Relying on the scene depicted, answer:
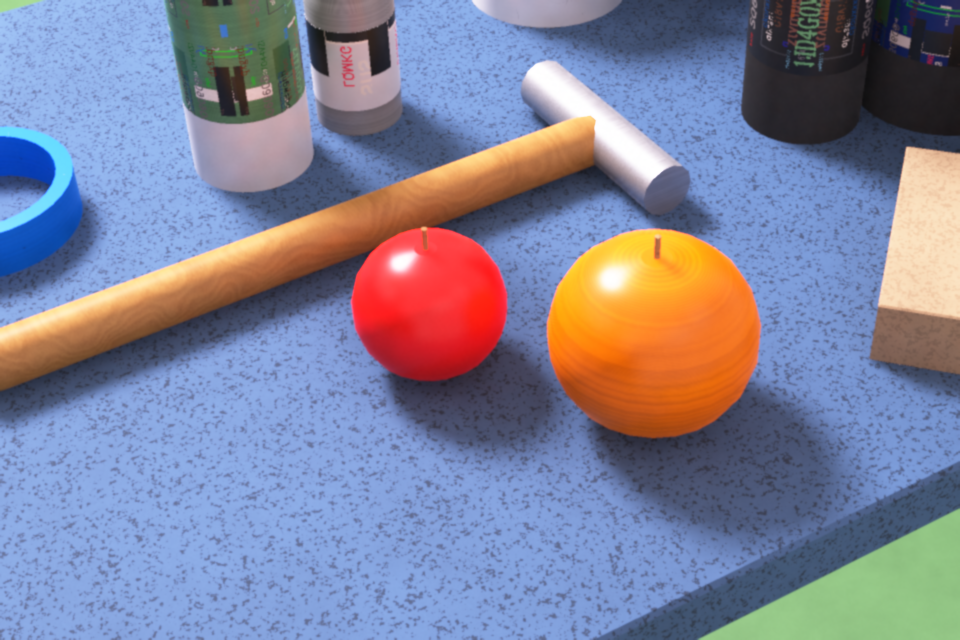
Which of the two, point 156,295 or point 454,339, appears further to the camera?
point 156,295

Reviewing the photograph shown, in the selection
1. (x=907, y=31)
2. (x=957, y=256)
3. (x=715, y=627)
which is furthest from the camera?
(x=907, y=31)

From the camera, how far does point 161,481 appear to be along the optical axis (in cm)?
63.4

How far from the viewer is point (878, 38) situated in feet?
2.579

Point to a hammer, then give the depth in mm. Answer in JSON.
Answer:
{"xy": [356, 227], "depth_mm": 721}

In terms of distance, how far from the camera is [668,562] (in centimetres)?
59.4

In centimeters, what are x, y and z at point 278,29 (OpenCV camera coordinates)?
(-9.3, -13.4, 73.4)

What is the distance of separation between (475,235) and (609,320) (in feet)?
0.537

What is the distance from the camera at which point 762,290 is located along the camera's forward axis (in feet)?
2.329

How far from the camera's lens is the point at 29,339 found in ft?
2.186

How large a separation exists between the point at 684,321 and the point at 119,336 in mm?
248

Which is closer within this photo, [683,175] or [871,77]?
[683,175]

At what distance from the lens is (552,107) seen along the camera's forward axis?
793mm

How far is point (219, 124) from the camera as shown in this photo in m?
0.755

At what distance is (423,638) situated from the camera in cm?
57.1

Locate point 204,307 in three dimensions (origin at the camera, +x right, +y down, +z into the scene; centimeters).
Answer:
(-12.1, -0.5, 69.9)

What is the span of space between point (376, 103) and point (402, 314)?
0.202 meters

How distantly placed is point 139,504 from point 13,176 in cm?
24.6
